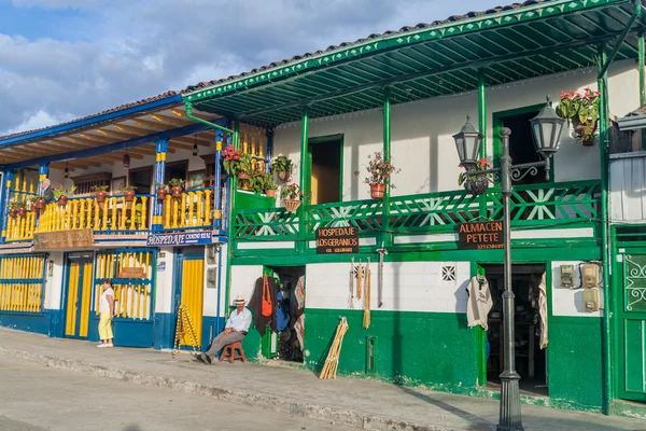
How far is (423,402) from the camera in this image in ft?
33.0

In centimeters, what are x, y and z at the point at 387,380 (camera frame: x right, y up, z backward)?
(112, -290, -1178)

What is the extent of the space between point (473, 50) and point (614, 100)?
2.35 meters

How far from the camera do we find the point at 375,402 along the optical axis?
993cm

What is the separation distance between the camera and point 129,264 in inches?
651

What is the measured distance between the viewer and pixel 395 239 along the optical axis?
39.5ft

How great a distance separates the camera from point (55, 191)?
58.9 feet

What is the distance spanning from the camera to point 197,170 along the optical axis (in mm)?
17625

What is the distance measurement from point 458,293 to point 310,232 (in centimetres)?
351

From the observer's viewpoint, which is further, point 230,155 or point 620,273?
point 230,155

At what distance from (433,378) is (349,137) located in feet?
18.1

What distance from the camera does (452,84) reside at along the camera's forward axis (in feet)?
39.9

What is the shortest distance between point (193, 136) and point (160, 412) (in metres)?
8.89

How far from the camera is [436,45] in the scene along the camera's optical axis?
10625 millimetres

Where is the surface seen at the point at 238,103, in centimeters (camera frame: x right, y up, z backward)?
(-178, 235, -1416)

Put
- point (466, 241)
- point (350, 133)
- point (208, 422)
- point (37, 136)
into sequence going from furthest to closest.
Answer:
point (37, 136) → point (350, 133) → point (466, 241) → point (208, 422)

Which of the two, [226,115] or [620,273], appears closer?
[620,273]

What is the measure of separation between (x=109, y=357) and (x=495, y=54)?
32.6 feet

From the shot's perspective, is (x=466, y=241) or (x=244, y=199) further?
(x=244, y=199)

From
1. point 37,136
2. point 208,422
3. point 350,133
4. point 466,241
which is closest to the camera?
point 208,422

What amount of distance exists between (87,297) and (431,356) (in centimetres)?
1066

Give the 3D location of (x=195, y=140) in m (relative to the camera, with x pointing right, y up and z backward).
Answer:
(-3.27, 1.92, -17.22)

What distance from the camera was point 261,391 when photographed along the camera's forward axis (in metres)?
10.6
